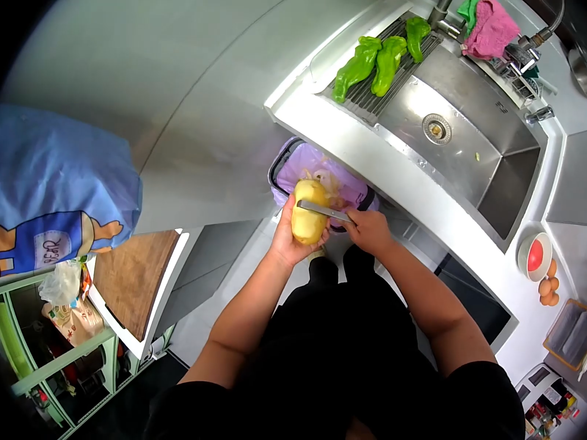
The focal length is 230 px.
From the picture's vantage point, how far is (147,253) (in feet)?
1.614

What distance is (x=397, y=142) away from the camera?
41.6 cm

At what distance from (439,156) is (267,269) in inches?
24.55

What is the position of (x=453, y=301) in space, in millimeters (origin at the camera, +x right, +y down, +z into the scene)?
(248, 128, 272)

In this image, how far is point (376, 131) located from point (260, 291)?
38.0cm

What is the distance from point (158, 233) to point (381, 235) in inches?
19.43

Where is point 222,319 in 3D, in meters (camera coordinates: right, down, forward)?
(-0.119, 0.160, 0.332)

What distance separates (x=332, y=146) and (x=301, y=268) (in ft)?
2.979

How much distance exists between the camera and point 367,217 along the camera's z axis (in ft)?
1.255

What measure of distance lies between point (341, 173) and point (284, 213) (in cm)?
25.4

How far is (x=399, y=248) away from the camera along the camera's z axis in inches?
14.36

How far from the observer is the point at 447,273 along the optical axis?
976 mm

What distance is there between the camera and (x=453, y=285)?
92.7cm

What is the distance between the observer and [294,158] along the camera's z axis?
1.985 ft

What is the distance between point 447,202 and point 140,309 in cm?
85.2

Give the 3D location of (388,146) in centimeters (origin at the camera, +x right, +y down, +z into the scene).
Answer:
(18.9, -15.1, 41.4)

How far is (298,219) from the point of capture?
1.241 ft

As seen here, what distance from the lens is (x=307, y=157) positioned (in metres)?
0.617
